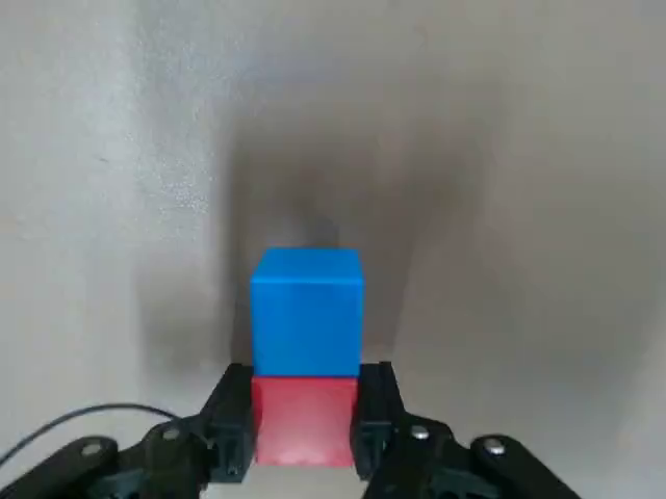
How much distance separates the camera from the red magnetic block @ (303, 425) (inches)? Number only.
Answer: 5.0
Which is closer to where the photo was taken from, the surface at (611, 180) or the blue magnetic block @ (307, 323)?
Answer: blue magnetic block @ (307, 323)
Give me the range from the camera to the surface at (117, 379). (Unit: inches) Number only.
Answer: 6.3
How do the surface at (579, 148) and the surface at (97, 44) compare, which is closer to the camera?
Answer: surface at (97, 44)
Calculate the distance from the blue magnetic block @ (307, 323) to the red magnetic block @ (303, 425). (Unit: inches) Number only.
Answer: 1.3
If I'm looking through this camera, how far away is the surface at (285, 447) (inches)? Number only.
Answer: 5.1
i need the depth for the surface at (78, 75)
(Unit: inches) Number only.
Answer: 5.1
